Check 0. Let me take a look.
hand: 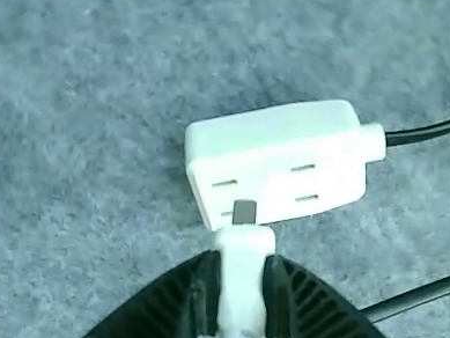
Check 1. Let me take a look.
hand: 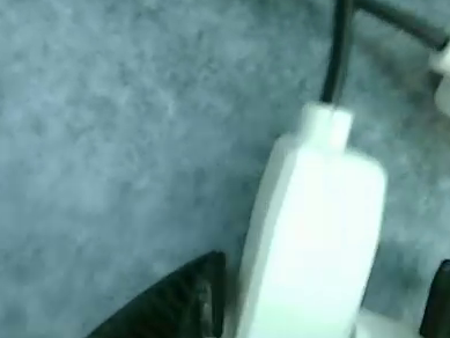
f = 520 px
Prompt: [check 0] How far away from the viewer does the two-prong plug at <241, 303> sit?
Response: Around 11.8 centimetres.

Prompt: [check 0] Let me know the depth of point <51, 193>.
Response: Around 17.1 centimetres.

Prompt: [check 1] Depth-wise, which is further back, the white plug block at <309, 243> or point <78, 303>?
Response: Point <78, 303>.

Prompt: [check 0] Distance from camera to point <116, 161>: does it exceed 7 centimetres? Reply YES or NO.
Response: YES.

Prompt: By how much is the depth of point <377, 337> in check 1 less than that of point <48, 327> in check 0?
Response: 8.0 centimetres.

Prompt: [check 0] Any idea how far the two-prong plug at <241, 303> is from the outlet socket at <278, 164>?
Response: Around 4.1 centimetres.

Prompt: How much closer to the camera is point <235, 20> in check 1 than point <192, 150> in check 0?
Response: 3.3 centimetres.

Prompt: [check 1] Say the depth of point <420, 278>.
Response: Around 12.4 centimetres.

